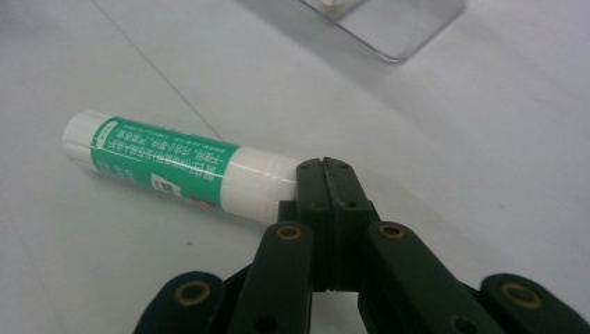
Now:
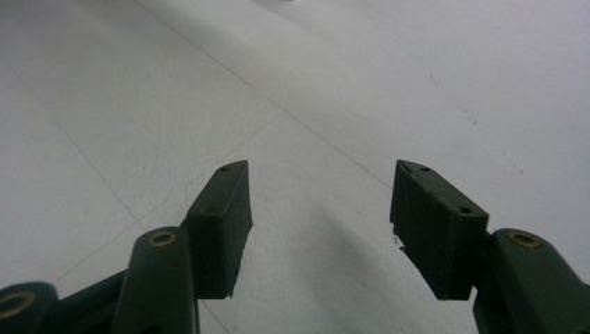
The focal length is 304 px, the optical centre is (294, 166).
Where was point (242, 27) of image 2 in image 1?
[323, 128]
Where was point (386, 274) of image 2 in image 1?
out of view
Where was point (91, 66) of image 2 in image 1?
[109, 217]
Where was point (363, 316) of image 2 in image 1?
out of view
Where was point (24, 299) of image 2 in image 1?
on the gripper
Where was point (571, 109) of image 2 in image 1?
out of view
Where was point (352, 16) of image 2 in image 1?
[504, 97]
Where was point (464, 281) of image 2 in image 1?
on the gripper
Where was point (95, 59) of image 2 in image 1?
[114, 201]
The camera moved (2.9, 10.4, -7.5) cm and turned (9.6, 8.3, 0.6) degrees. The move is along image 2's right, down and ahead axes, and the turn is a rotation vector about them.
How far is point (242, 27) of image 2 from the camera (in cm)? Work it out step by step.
Match in image 1: (323, 128)
Lens distortion: small
With the camera's turn undone = (323, 128) rotated by (-9.6, -8.3, -0.6) degrees = (279, 179)
Parallax in y = 179 - 27 = 152 px
Pixels from centre = 179 - 166 = 13 px
Depth = (focal length * move down - pixels from centre * move ahead) / parallax = (304 * 10.4 - 13 * (-7.5)) / 152 = (3161.6 - (-97.5)) / 152 = 3259.1 / 152 = 21.4 cm
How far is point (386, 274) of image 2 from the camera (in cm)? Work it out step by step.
Match in image 1: out of view, so can't triangulate
Depth ≈ 12.4 cm
